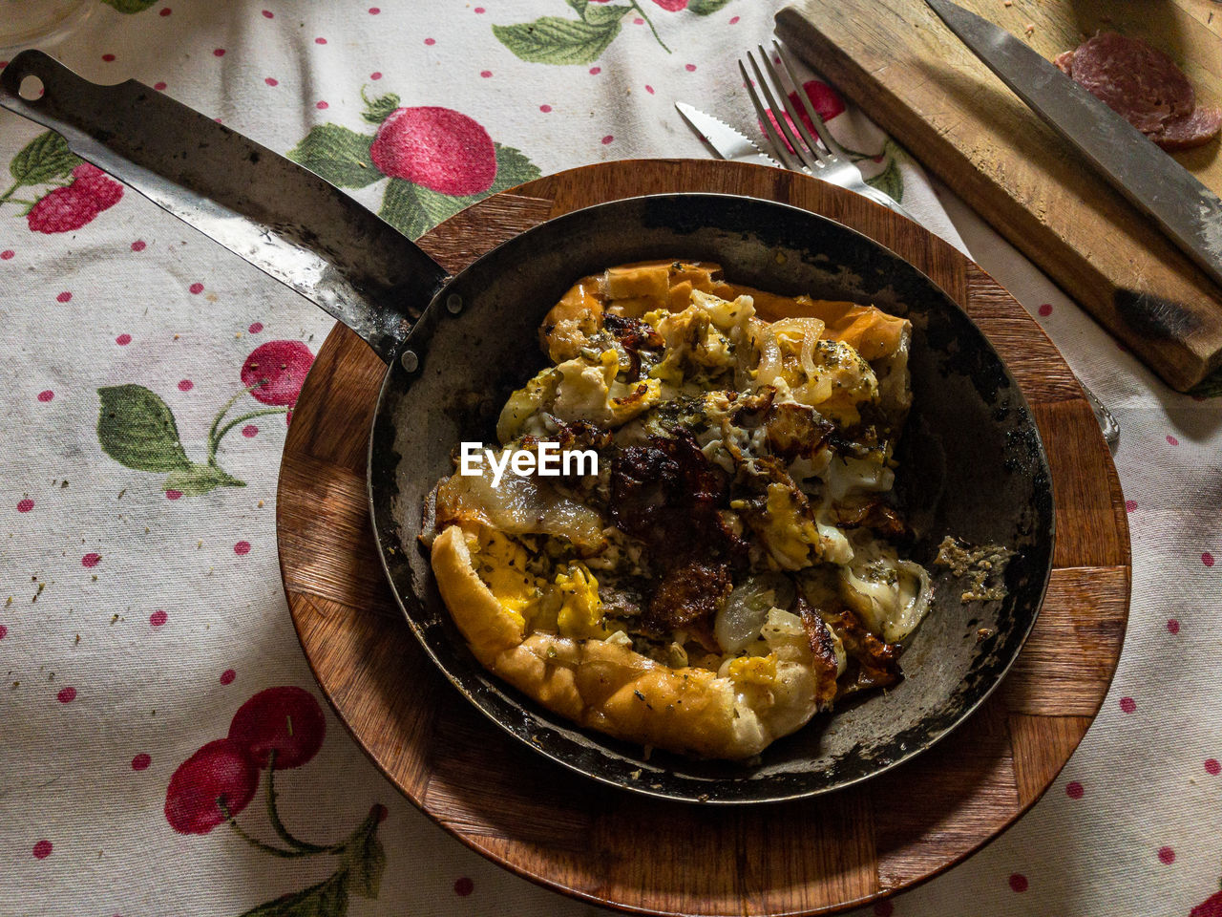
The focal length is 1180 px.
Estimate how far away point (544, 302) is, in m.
0.391
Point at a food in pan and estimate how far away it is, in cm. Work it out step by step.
Position in the image: (692, 514)
Edge pixels: (553, 708), (838, 305)
Apparent size = sqrt((838 - 553)**2 + (708 - 305)**2) = 494 px
Actual size ~ 14.7 cm
Distance = focal length * actual size / apparent size = 1180 * 14.7 / 494 = 35.1 cm
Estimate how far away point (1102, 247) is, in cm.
45.8
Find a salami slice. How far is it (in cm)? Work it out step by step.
Position in the image: (1133, 79)
Edge pixels: (1078, 48), (1191, 113)
Apparent size = sqrt((1191 - 1078)**2 + (113 - 48)**2) = 130 px
Actual size ~ 5.4 cm
Distance = focal length * actual size / apparent size = 1180 * 5.4 / 130 = 49.0 cm
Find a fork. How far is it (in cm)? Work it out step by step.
Position in the image: (841, 166)
Edge pixels: (738, 64), (1120, 437)
Apparent size = sqrt((1120 - 738)**2 + (437 - 64)**2) = 534 px
Actual size ~ 21.8 cm
Distance = focal length * actual size / apparent size = 1180 * 21.8 / 534 = 48.2 cm
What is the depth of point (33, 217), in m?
0.465
